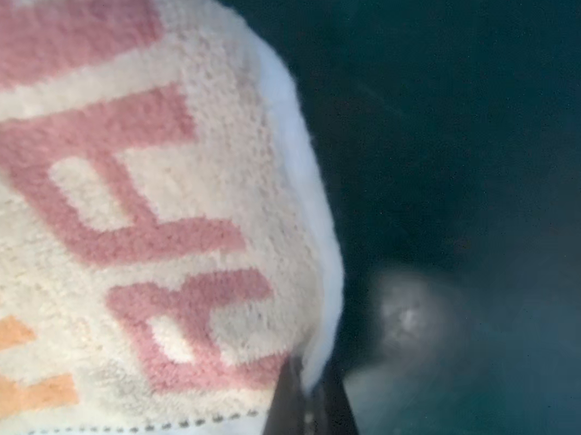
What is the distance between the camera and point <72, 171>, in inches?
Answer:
Approximately 2.9 in
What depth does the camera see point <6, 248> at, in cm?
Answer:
Approximately 8.3 cm
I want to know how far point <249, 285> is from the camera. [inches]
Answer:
Approximately 3.3 in
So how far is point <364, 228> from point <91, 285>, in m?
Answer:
Approximately 0.064 m
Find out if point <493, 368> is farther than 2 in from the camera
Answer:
Yes
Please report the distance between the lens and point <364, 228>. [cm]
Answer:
Approximately 8.2 cm
